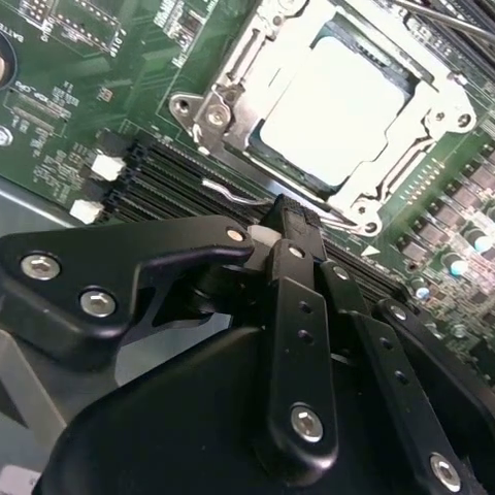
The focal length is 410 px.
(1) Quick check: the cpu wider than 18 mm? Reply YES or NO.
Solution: YES.
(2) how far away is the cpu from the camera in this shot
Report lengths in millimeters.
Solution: Approximately 148 mm.
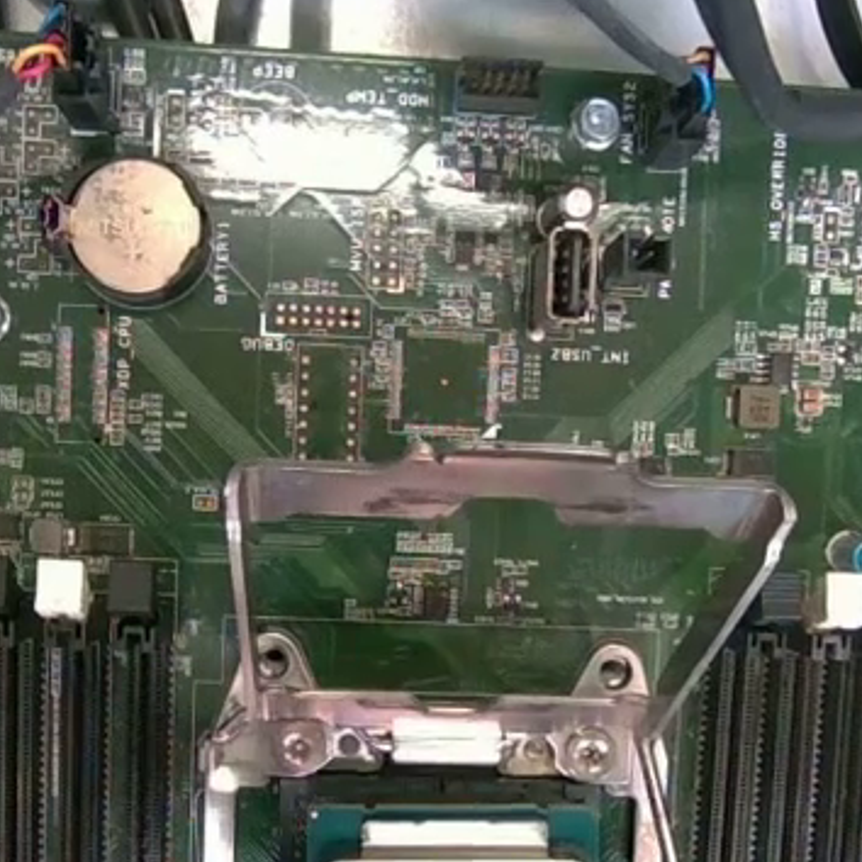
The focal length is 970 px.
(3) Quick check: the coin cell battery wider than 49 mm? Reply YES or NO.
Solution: NO.
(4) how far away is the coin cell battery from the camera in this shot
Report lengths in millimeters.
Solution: Approximately 145 mm.
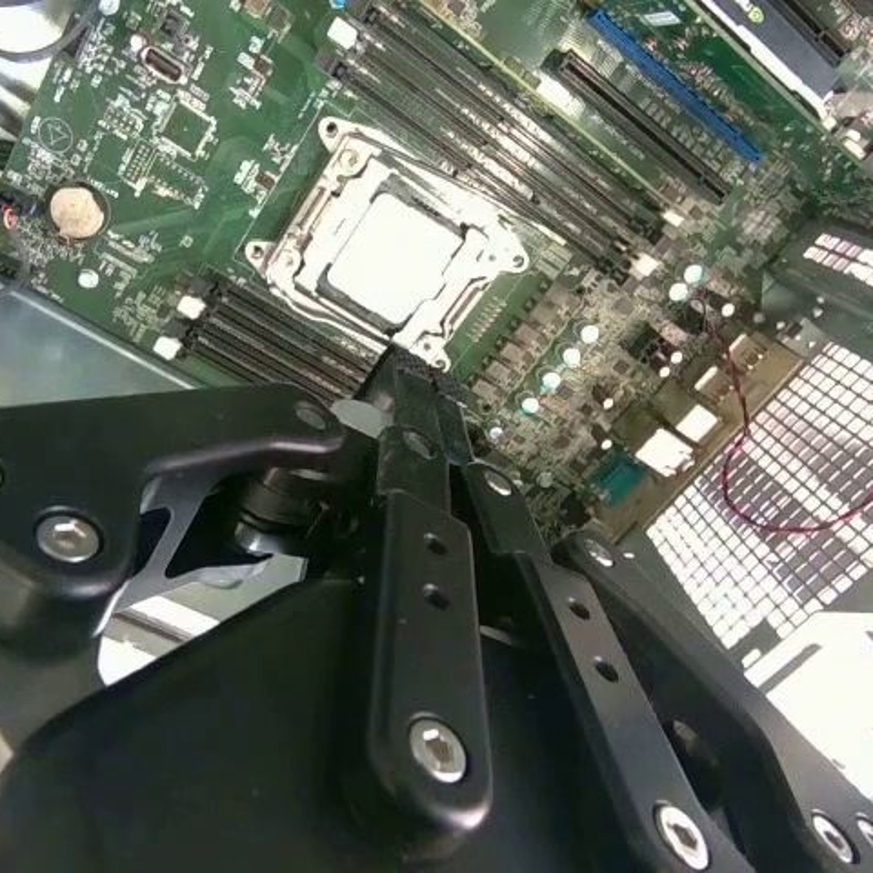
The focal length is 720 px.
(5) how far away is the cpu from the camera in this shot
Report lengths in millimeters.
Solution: Approximately 294 mm.
